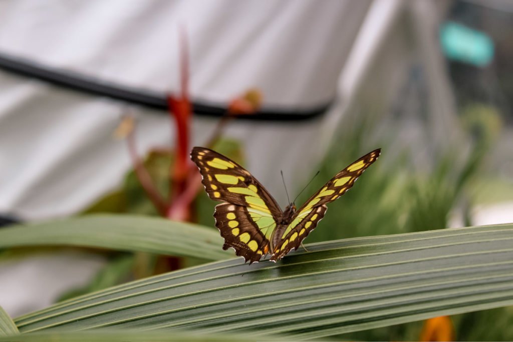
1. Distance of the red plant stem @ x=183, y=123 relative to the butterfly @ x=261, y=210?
roughly 137 mm
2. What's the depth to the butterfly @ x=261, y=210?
251 mm from the camera.
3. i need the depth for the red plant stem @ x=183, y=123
The camera is 367 mm from the red plant stem @ x=183, y=123.
